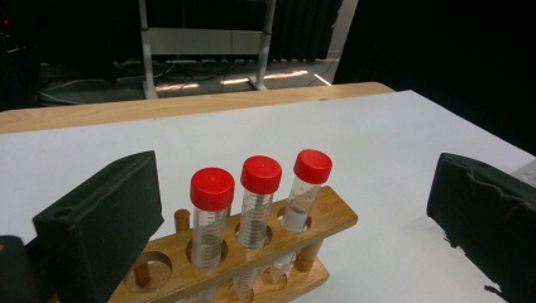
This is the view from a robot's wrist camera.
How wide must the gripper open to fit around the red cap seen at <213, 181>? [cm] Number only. 1.9
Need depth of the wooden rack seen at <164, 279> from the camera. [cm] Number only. 14.0
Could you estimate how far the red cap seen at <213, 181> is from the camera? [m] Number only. 0.129
